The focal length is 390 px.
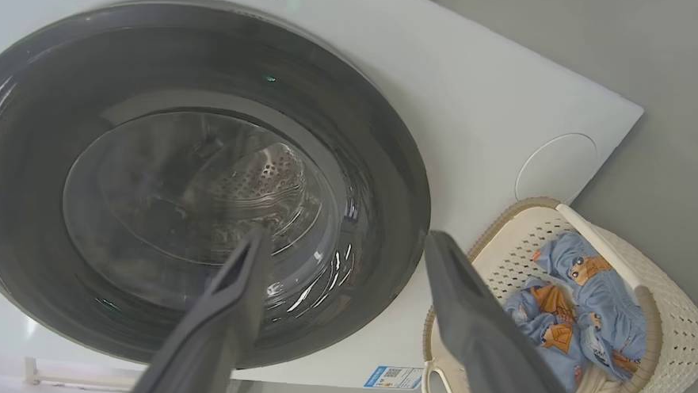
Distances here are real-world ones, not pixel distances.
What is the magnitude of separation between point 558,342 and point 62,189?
55.7cm

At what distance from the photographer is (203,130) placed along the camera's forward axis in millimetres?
409

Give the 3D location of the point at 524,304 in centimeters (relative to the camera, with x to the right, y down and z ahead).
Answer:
(22.3, 13.8, 49.8)

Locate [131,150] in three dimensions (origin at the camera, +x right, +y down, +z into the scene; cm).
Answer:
(-22.3, -4.7, 38.8)

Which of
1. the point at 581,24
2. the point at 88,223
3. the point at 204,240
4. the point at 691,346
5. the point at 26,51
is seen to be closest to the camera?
the point at 26,51

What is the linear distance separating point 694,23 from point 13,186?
759mm

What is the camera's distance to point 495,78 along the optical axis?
40.9 centimetres

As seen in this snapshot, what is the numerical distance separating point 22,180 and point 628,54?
0.729 m

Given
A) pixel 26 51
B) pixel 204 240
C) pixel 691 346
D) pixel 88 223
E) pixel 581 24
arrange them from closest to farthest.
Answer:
pixel 26 51 < pixel 691 346 < pixel 88 223 < pixel 204 240 < pixel 581 24

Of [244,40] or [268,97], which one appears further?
[268,97]

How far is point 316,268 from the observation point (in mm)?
521

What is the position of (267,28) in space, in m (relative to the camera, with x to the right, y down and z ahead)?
(-0.062, -0.126, 0.294)

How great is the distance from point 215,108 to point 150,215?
18.2 cm

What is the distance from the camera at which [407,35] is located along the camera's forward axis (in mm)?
369

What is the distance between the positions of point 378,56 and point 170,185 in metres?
0.273

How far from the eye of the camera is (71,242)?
41.4 centimetres

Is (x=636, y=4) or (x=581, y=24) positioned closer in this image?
(x=636, y=4)

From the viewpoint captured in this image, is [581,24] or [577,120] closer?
[577,120]

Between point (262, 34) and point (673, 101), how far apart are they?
484 millimetres

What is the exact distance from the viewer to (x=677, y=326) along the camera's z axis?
31.6 centimetres

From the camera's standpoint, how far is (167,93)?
1.097ft

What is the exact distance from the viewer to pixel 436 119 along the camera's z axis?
42.1cm

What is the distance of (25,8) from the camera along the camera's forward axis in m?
0.302
